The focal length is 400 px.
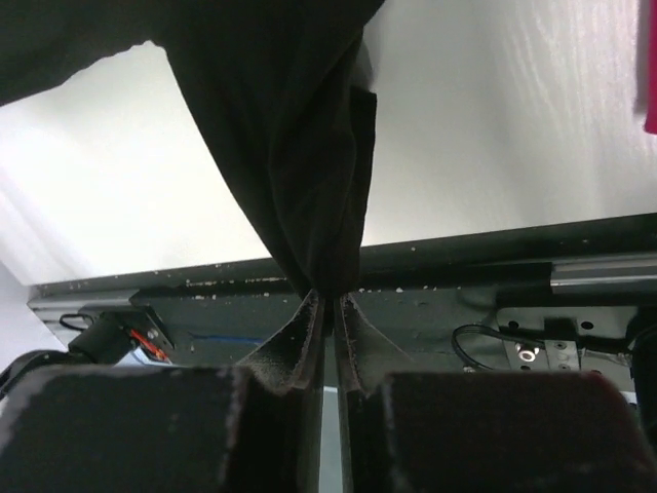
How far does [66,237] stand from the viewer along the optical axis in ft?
1.66

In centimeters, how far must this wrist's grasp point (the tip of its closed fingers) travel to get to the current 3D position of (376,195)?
12.5

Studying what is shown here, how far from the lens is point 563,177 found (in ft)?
0.67

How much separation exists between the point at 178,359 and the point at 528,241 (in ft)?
1.57

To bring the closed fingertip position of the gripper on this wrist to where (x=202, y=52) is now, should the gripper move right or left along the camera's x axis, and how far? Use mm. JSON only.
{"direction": "left", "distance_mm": 69}

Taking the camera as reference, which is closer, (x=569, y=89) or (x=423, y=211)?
(x=569, y=89)

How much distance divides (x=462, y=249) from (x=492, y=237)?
0.02 m

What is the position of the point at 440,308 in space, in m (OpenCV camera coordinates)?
(0.080, 0.049, 0.286)

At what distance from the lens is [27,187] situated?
47.4cm

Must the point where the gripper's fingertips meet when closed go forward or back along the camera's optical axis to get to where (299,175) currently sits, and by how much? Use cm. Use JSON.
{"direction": "forward", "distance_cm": 3.7}

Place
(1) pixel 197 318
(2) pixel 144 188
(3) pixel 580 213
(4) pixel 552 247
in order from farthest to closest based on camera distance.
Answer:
(1) pixel 197 318 → (2) pixel 144 188 → (4) pixel 552 247 → (3) pixel 580 213

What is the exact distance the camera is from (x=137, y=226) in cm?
41.4

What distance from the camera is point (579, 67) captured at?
17.4 centimetres

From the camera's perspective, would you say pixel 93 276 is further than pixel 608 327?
Yes

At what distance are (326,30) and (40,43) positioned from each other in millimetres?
241

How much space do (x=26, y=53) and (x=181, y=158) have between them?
135 mm

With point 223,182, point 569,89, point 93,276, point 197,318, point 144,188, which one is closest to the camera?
point 569,89

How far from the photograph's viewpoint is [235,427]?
0.04 m

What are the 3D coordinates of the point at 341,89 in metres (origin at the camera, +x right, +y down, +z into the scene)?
(0.006, -0.072, 0.191)

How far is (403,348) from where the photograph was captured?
8.6cm

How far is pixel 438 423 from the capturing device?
0.03 m

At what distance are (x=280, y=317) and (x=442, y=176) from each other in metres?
0.22

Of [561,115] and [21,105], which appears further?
[21,105]

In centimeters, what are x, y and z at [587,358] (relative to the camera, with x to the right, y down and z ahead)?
(16.4, 7.5, 24.9)

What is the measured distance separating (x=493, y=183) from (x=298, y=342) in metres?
0.17

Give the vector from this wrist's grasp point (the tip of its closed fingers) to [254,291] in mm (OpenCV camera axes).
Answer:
(-71, 31, 236)

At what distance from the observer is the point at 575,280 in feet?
0.76
